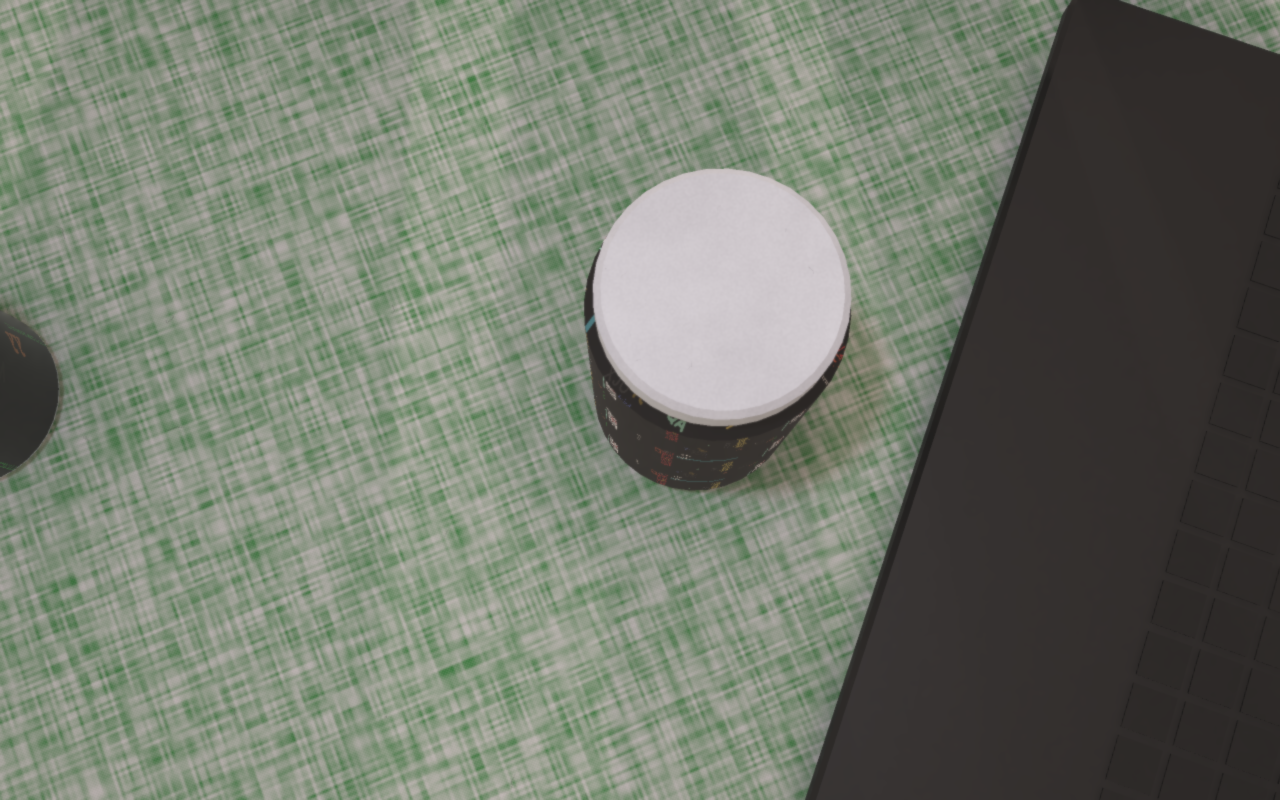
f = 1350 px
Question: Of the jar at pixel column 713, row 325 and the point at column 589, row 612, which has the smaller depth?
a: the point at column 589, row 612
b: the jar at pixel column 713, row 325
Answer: b: the jar at pixel column 713, row 325

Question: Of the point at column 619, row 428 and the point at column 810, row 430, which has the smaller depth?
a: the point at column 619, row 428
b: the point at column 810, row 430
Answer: a: the point at column 619, row 428

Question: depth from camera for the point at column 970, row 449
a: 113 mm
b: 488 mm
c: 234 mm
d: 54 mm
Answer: b: 488 mm

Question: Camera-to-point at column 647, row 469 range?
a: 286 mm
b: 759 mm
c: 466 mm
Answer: c: 466 mm

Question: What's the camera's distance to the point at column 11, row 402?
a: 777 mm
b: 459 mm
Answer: b: 459 mm

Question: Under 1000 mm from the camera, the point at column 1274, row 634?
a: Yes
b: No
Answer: a: Yes

